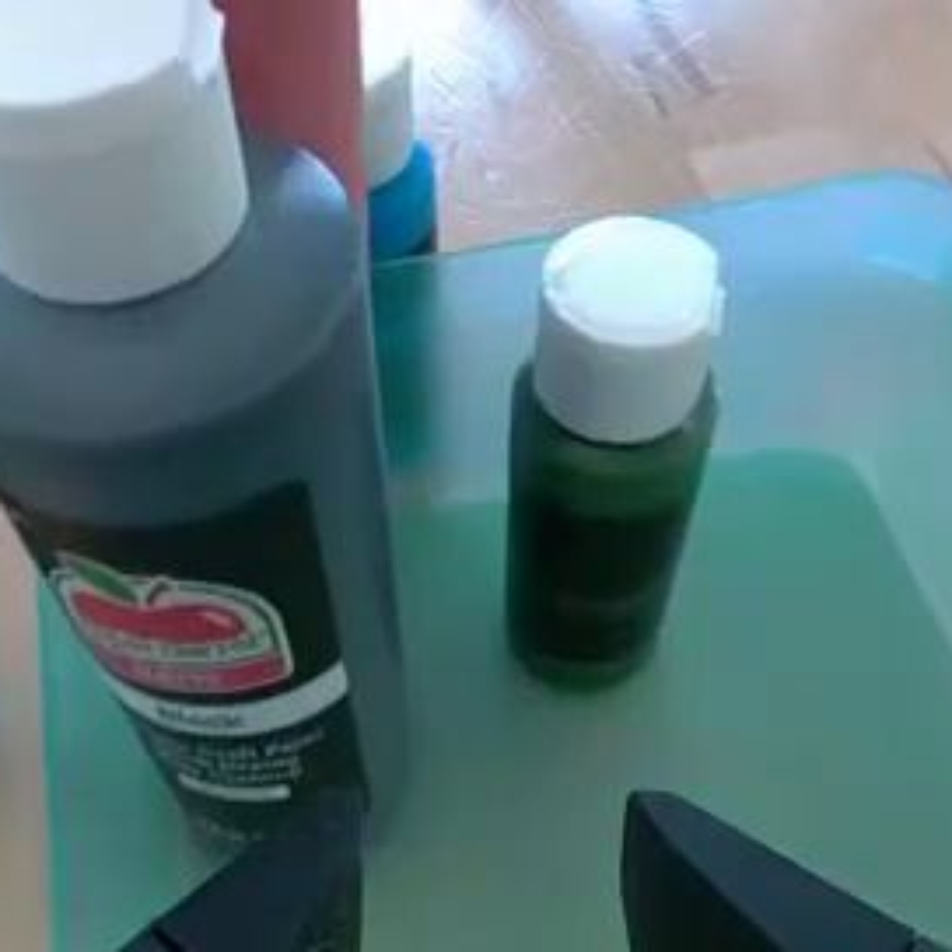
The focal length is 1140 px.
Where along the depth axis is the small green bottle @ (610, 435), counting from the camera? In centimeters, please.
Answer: 17.6 cm.
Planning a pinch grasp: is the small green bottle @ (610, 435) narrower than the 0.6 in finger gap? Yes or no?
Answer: No.
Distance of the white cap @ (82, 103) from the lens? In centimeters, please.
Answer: 9.1 cm.
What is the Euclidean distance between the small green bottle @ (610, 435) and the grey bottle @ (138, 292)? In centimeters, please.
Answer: 9.0 cm.
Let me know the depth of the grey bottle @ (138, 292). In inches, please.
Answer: 4.3 in.
